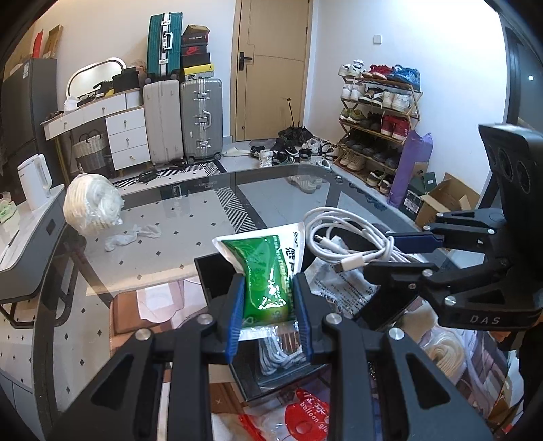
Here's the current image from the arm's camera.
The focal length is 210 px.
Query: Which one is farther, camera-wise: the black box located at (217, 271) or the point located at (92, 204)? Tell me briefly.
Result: It would be the point located at (92, 204).
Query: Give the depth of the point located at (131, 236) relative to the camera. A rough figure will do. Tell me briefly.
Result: Around 0.3 metres.
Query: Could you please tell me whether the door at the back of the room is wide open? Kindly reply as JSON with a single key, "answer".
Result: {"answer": "no"}
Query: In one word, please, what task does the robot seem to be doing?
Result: Sorting
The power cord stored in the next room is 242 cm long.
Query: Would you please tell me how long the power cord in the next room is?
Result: 242 cm
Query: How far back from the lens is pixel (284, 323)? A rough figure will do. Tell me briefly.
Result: Somewhere near 0.1 metres.
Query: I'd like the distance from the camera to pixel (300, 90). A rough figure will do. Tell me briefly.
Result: Maybe 2.1 metres.
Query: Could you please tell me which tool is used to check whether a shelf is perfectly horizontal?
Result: A spirit level
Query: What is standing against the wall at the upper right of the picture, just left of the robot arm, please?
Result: A shoe rack
